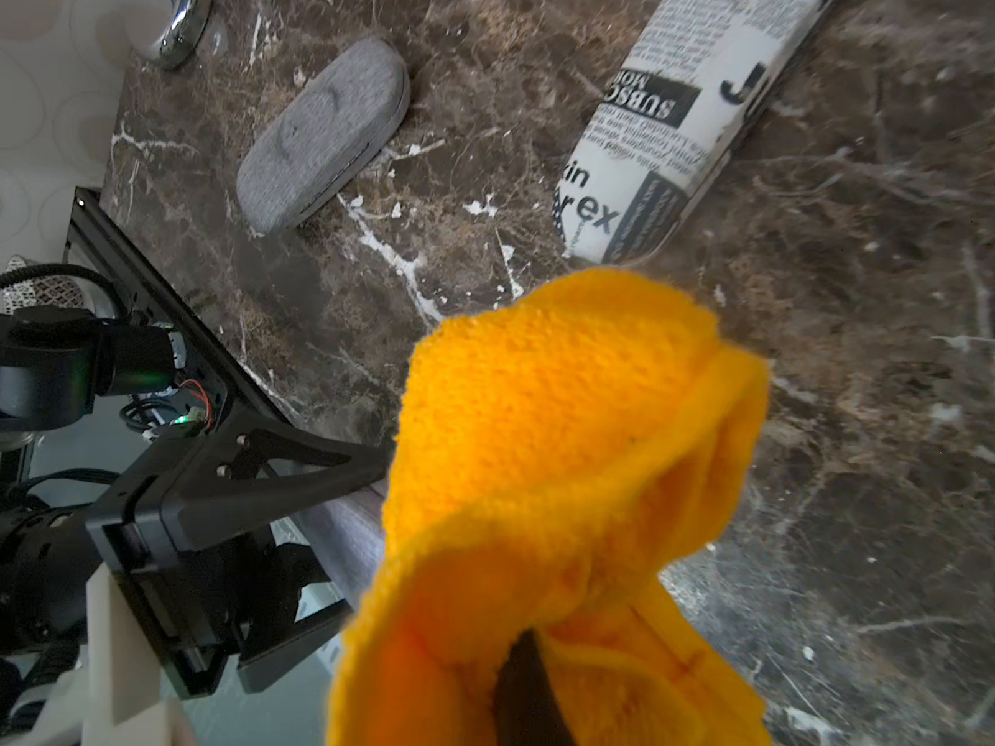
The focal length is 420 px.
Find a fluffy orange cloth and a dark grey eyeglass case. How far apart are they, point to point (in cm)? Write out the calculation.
Fluffy orange cloth: at (582, 405), depth ≈ 7.8 cm
Dark grey eyeglass case: at (337, 125), depth ≈ 27.6 cm
Difference across the image ≈ 18.9 cm
Depth difference = 27.6 − 7.8 = 19.8 cm
Total distance = √(difference across the image² + depth difference²) = √(18.9² + 19.8²) = 27.4 cm
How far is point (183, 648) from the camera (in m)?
0.18
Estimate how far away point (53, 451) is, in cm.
62.2
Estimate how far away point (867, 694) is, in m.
0.18
